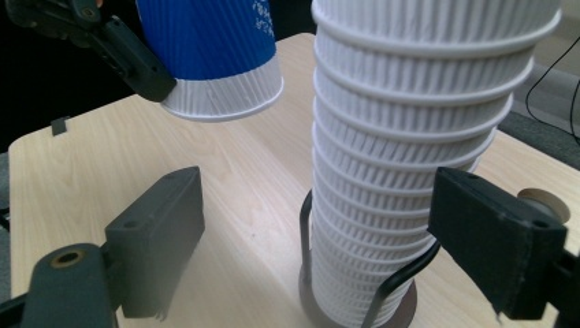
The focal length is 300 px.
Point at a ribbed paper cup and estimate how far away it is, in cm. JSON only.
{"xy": [209, 37], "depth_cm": 13.7}
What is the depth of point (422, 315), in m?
0.263
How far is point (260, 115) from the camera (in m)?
0.475
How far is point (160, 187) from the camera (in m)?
0.080
